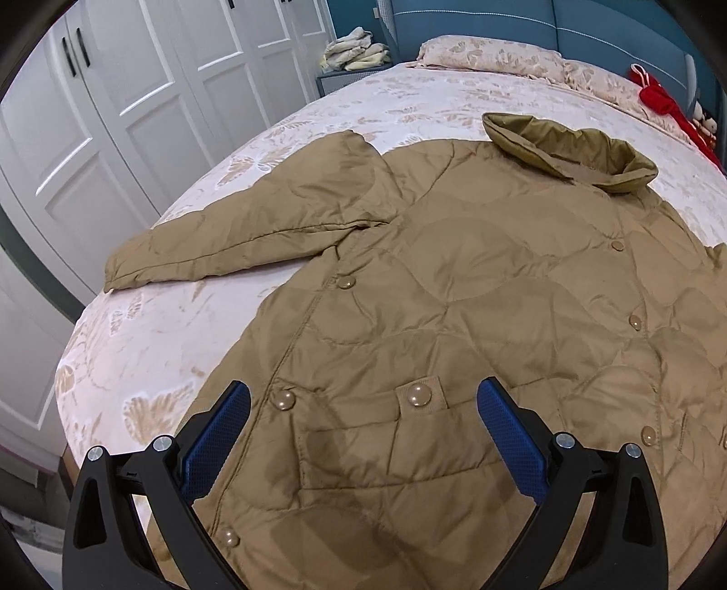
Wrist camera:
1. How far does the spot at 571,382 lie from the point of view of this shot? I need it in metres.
About 0.115 metres
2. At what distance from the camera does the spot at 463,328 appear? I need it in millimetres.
About 153 millimetres
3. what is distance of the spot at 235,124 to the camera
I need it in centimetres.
About 99.0 centimetres
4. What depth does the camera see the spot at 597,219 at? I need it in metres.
About 0.186 metres
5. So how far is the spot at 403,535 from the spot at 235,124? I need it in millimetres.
About 1426 millimetres
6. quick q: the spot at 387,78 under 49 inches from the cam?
Yes
